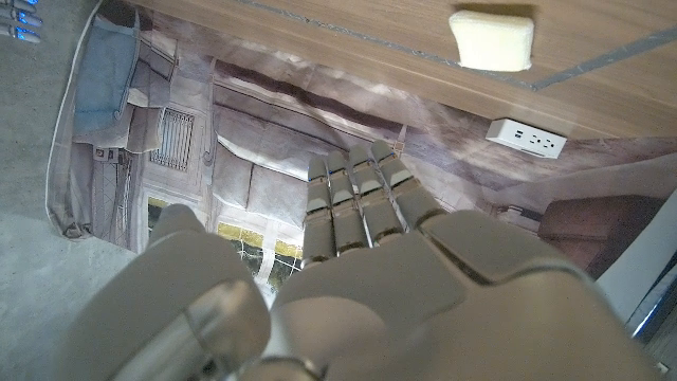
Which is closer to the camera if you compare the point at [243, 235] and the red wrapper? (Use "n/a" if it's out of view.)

n/a

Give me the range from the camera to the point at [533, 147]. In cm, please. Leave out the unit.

54.5

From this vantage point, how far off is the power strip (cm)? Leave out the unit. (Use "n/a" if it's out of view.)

54.0

